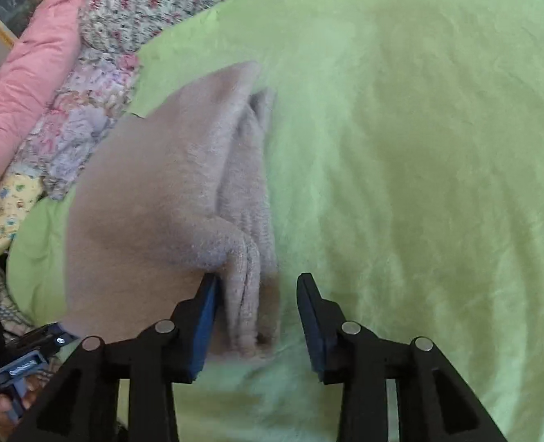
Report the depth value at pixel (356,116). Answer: about 18.3 cm
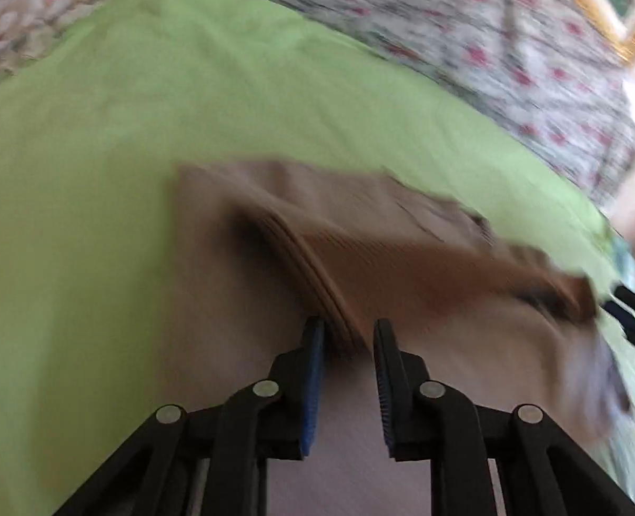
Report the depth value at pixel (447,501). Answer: about 4.3 cm
